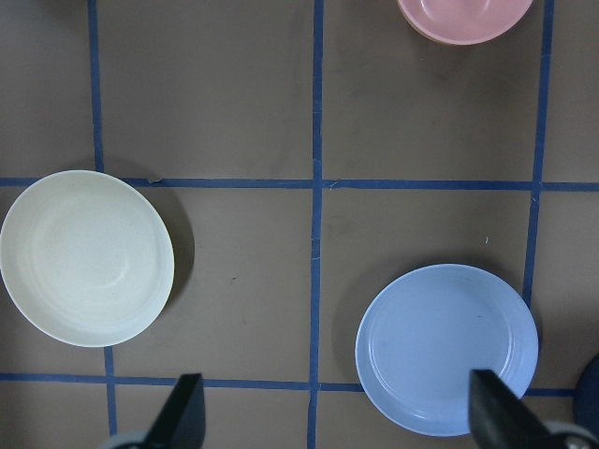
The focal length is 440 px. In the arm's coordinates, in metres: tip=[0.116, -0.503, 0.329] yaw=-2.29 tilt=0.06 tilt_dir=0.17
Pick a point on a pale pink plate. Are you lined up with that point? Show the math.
Pale pink plate: pixel (459, 22)
Spot straight below the gripper: (326, 252)
Offset right in the image ~ 0.141 m
Offset up in the image ~ 0.239 m
Image right, in the arm's axes = (cos(yaw), sin(yaw)) = (cos(-2.29), sin(-2.29)) = (-0.659, -0.752)
Image up, in the arm's axes = (-sin(yaw), cos(yaw)) = (0.752, -0.659)
Move = offset right * image right + offset up * image up = 0.141 * (-0.659, -0.752) + 0.239 * (0.752, -0.659) = (0.087, -0.264) m
New position = tip + move = (0.116, -0.503) + (0.087, -0.264) = (0.203, -0.767) m
Length of the move = sqrt(0.087**2 + (-0.264)**2) = 0.278 m
Lined up (within 0.02 m)? 0.278 >= 0.02, so no
